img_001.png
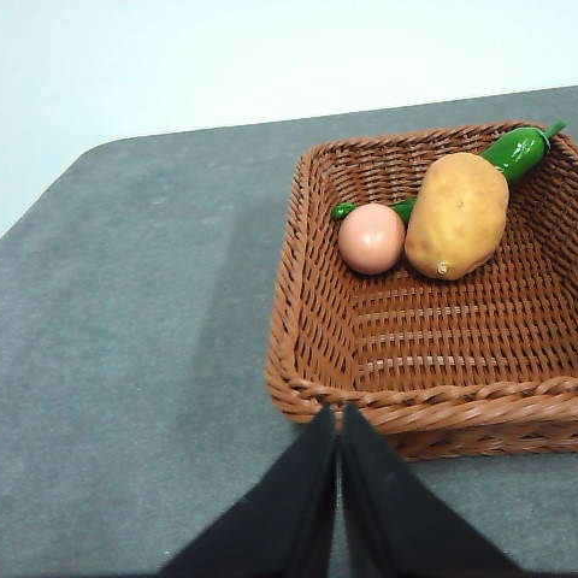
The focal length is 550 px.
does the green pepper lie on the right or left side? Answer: right
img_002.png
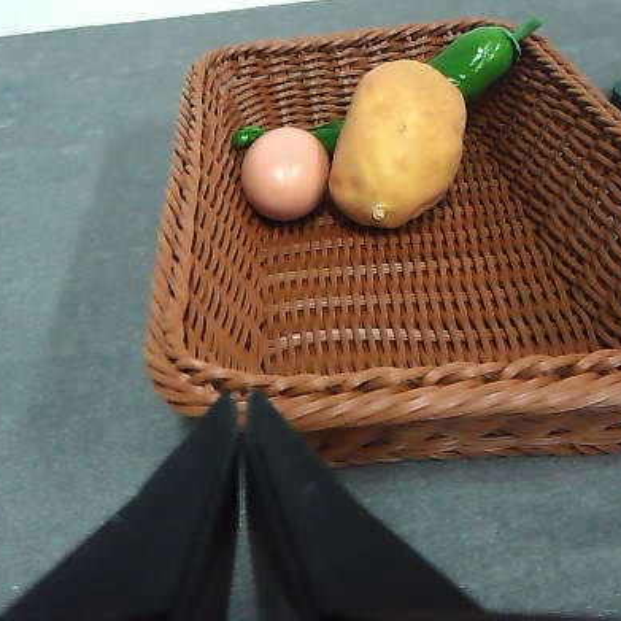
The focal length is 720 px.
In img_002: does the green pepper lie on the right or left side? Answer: right
